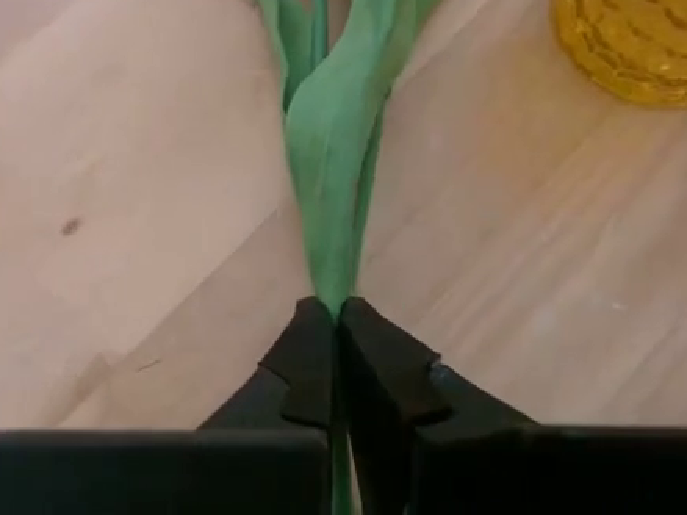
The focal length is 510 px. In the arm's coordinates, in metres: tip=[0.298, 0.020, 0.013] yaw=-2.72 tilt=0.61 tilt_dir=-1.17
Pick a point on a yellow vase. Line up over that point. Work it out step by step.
Yellow vase: pixel (664, 14)
Going straight down, the gripper lands at: (318, 334)
Error right in the picture ≈ 0.077 m
Error up in the picture ≈ 0.069 m
Picture right, in the arm's axes = (cos(yaw), sin(yaw)) = (cos(-2.72), sin(-2.72)) = (-0.912, -0.409)
Picture up, in the arm's axes = (-sin(yaw), cos(yaw)) = (0.409, -0.912)
Move = error right * picture right + error up * picture up = 0.077 * (-0.912, -0.409) + 0.069 * (0.409, -0.912) = (-0.042, -0.094) m
New position = tip + move = (0.298, 0.020) + (-0.042, -0.094) = (0.256, -0.074) m
Distance to move = sqrt((-0.042)^2 + (-0.094)^2) = 0.103 m
Lined up before moving (within 0.02 m)? 0.103 >= 0.02, so no
